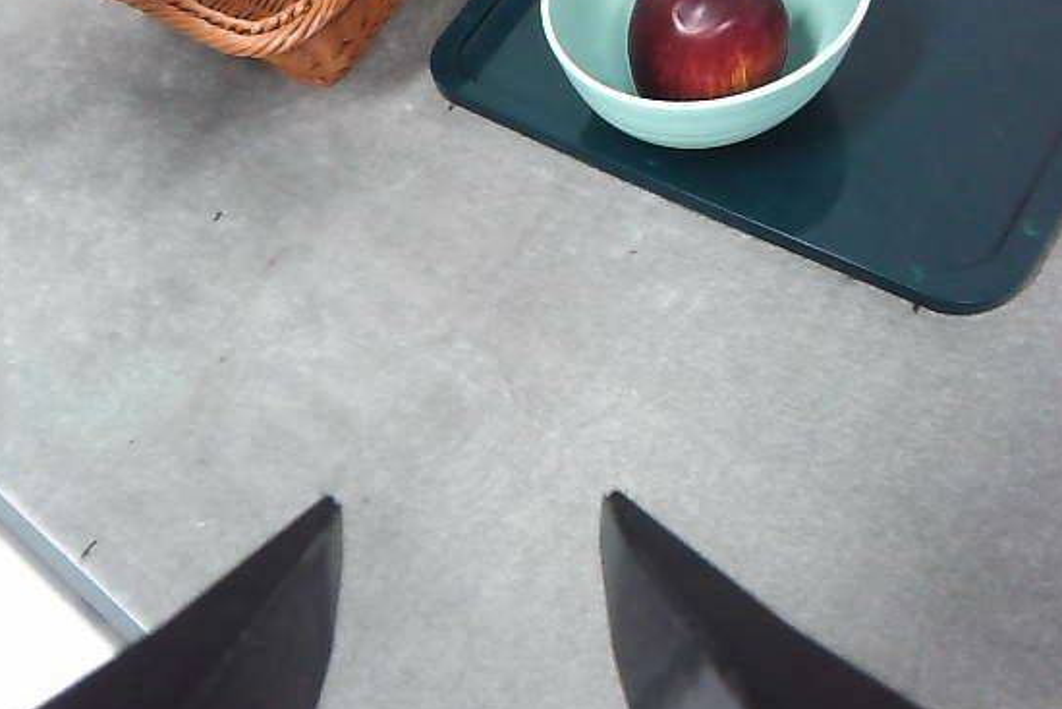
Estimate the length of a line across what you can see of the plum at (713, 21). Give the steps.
Actual size ≈ 5.8 cm
Edges: (630, 21), (788, 21)
Size in pixels = 788 − 630 = 158 px
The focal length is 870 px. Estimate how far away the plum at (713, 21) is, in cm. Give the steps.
Depth = focal length × actual size / size in pixels = 870 × 5.8 / 158 = 31.9 cm
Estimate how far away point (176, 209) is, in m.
0.424
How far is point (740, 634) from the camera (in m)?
0.083
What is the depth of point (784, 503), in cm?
29.3
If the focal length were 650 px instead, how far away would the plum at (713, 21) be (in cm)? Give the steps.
Depth = focal length × actual size / size in pixels = 650 × 5.8 / 158 = 23.9 cm
